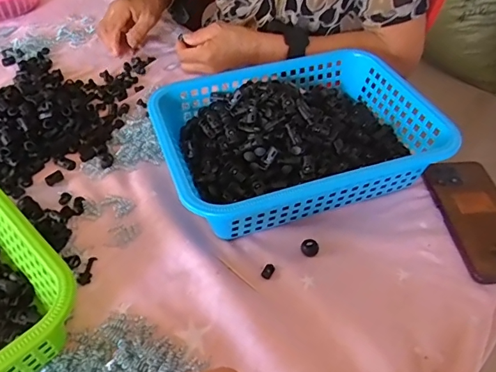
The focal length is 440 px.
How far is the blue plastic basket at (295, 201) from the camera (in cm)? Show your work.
Opposite edges: (176, 194), (446, 115)
Actual span ≈ 32.6 cm
Span in the image = √((446 − 176)² + (194 − 115)²) = 281 px
Depth = focal length × actual span / span in the image = 440 × 32.6 / 281 = 51.0 cm
